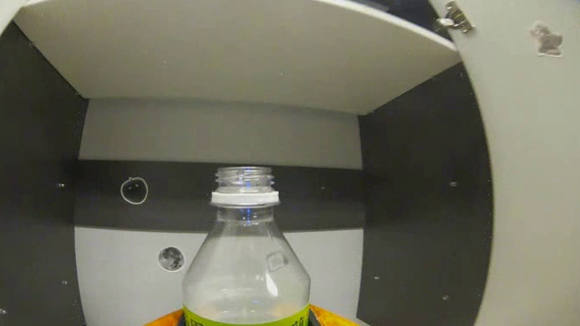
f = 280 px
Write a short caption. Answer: An uncapped clear plastic bottle is held in front of an open cabinet.
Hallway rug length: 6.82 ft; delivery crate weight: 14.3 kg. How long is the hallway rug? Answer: The hallway rug is 6.82 ft long.
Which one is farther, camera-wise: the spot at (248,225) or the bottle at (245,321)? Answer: The spot at (248,225)
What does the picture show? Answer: It shows a clear plastic bottle with no cap and a green label, with orange gripper parts beside it, in front of an empty-looking cabinet with dark side walls.
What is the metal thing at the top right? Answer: A cabinet hinge
